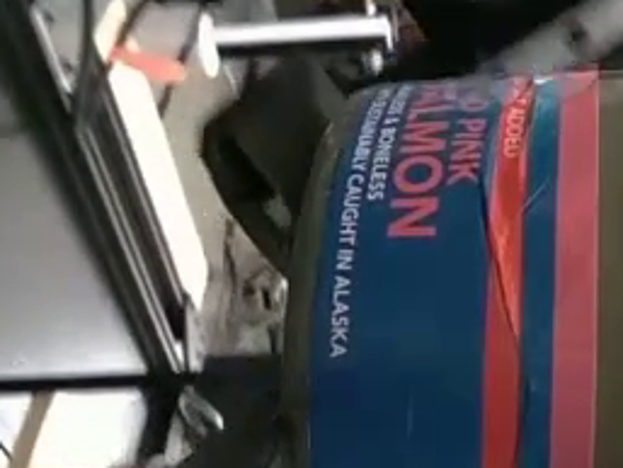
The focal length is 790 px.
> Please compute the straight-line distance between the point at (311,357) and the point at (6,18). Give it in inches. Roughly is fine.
17 in
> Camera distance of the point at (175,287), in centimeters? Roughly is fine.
65 cm
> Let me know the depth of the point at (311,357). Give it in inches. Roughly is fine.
3 in
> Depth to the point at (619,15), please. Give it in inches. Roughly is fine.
7 in
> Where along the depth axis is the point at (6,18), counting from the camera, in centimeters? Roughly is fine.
46 cm
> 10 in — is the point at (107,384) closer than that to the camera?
Nope
